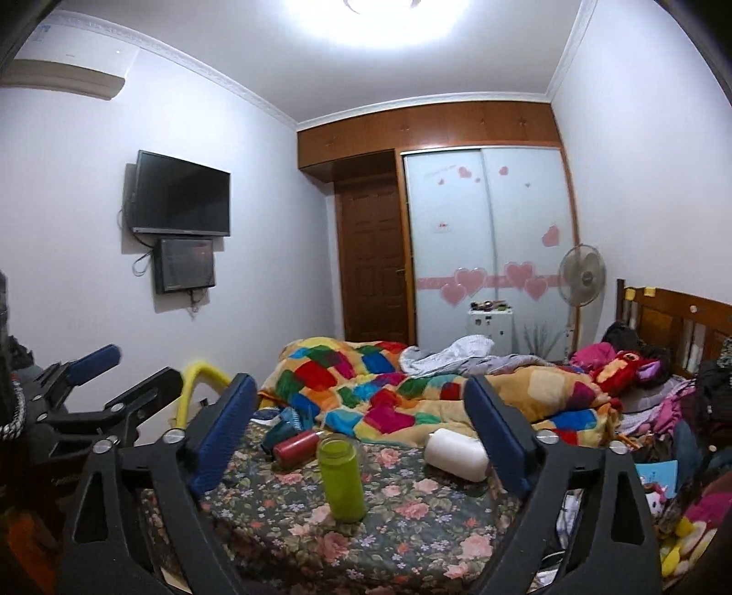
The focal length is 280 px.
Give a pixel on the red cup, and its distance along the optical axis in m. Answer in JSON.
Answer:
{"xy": [295, 446], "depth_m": 0.567}

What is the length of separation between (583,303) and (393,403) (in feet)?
5.125

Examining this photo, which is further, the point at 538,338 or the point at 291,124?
the point at 291,124

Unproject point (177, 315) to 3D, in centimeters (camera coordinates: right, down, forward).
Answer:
(-99.7, 6.8, 133.8)

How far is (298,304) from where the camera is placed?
2612 millimetres

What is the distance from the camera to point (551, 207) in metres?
1.875

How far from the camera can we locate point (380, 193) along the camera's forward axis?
2.997 meters

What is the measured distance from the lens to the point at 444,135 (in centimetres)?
207.6

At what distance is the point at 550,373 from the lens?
74.2 centimetres

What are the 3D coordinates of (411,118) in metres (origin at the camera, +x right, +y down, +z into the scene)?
(0.493, -1.674, 2.141)

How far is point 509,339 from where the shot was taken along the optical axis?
1.847 meters

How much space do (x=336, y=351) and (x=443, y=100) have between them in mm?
2327

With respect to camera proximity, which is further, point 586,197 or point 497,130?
point 497,130

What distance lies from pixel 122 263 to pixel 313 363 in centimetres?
105.7

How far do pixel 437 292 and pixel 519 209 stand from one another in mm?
1026

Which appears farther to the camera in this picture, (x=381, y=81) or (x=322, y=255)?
(x=322, y=255)

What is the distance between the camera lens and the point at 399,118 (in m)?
2.181

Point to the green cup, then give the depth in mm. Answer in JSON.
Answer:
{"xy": [342, 478], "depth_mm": 367}

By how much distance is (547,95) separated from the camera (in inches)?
62.86
